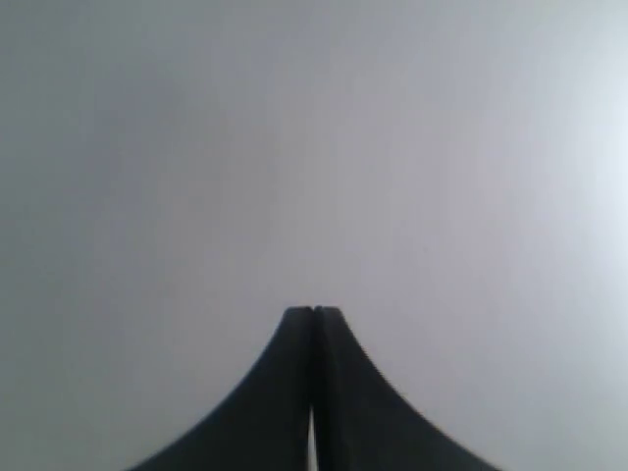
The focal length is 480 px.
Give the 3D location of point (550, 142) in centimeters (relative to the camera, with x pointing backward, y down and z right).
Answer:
(-36.2, -5.3, 17.7)

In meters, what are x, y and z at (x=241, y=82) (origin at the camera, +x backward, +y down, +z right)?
(-0.338, -0.091, -0.049)

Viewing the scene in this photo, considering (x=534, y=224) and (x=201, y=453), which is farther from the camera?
(x=534, y=224)

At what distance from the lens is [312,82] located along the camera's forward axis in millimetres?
344

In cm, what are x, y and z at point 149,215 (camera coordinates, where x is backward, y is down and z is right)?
(-32.8, 0.1, -11.0)

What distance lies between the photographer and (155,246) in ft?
1.08

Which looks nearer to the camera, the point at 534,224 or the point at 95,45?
the point at 95,45

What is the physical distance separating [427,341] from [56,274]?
0.26 metres

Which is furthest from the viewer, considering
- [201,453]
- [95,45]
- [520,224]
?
[520,224]

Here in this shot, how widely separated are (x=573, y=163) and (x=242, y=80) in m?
0.25

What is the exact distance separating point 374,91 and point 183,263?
18.1 centimetres

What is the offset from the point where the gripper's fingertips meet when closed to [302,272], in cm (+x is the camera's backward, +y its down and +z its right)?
(-21.8, 0.9, -0.8)

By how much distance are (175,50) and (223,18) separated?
0.133ft

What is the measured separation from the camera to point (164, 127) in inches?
13.04

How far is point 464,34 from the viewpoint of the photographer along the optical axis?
1.176 feet

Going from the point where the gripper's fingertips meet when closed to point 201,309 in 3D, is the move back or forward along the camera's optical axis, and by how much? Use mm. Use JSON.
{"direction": "forward", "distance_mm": 210}

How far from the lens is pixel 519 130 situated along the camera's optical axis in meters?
0.36

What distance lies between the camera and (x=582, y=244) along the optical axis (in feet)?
1.19

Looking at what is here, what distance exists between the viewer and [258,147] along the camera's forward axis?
0.34 metres

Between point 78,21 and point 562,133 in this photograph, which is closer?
point 78,21

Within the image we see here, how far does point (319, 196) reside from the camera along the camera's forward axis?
341mm

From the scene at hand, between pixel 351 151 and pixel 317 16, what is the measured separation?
3.93 inches

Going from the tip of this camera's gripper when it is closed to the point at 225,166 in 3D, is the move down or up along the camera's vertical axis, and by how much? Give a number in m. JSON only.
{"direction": "up", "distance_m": 0.065}

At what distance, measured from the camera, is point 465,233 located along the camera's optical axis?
0.35 metres

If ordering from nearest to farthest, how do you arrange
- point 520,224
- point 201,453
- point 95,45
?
point 201,453, point 95,45, point 520,224

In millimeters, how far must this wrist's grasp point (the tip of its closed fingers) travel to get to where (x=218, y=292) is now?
222

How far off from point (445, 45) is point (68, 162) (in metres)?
0.28
